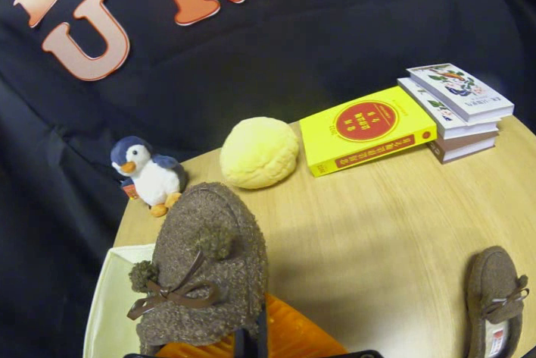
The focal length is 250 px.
distance between the round yellow cushion at (260, 149) and the plush penguin at (156, 172) - 27.2 centimeters
camera proximity the round yellow cushion vs the plush penguin at (156, 172) - The round yellow cushion
the round yellow cushion_width - 15.2 centimeters
